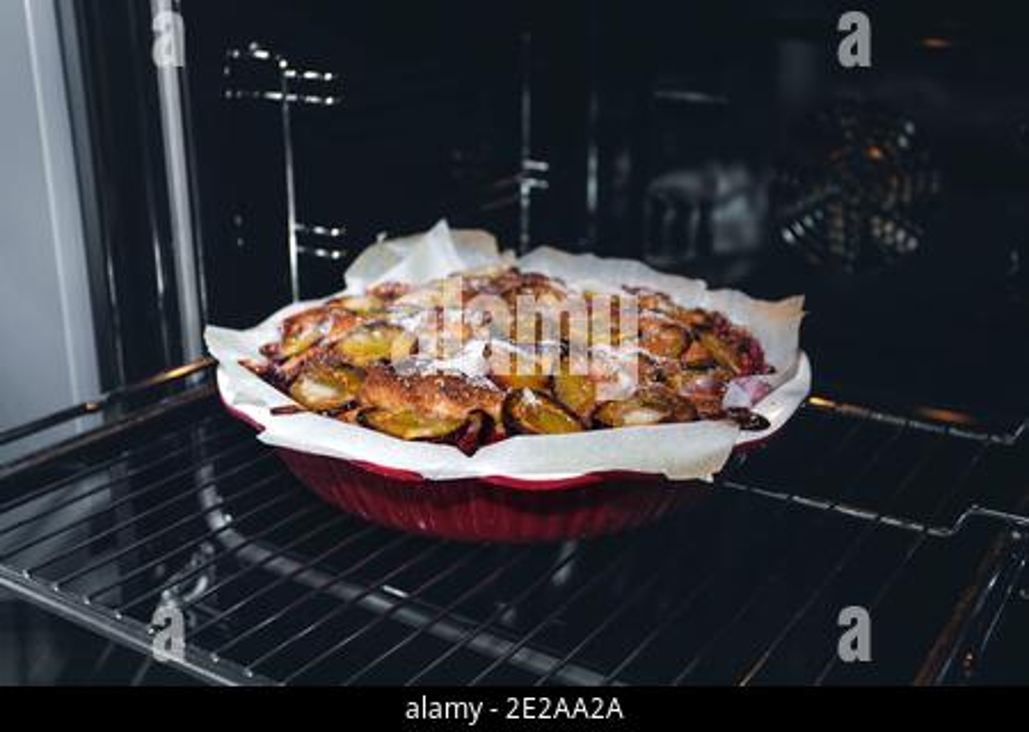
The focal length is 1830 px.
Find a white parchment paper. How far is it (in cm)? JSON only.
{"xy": [524, 451], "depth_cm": 85.8}
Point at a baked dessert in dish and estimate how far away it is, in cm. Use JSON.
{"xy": [508, 360], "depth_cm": 93.5}
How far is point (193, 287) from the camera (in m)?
0.953
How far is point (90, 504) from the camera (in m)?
0.944
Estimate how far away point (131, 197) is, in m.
0.919
